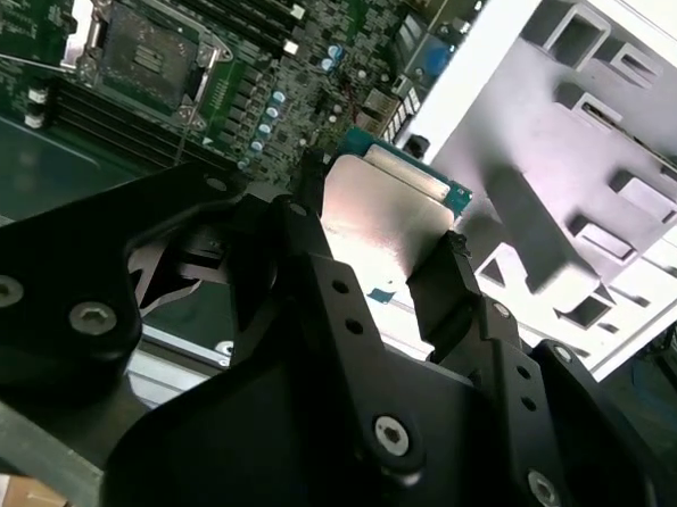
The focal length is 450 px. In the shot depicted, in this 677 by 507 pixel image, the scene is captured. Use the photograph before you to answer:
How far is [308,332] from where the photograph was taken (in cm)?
7.9

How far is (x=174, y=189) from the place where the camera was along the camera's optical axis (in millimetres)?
96

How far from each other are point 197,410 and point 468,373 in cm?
6.1

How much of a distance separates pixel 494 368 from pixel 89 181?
12.95 inches

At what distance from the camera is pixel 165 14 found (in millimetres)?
294

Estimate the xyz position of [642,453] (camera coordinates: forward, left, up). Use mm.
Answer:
(86, -58, -38)

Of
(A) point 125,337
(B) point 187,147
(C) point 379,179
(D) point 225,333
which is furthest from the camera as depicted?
(B) point 187,147

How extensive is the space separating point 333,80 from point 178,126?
0.121 m

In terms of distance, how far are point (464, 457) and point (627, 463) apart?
3.6cm

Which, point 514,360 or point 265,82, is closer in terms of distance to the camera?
point 514,360

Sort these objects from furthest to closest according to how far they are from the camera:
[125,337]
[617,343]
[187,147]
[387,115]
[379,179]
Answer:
[617,343] > [187,147] > [387,115] > [379,179] > [125,337]

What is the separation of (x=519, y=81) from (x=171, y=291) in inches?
12.10

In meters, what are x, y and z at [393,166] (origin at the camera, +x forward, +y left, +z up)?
(0.135, -0.016, 0.026)

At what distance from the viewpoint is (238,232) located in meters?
0.103

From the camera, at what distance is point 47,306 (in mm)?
61

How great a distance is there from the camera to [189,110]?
0.326m

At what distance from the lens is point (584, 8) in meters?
0.264

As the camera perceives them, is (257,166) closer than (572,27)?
No

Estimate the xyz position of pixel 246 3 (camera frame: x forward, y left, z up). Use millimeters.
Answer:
(287, 60, 161)

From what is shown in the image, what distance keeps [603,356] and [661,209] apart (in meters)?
0.184

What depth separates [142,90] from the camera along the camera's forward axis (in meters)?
0.321

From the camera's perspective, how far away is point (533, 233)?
288 mm
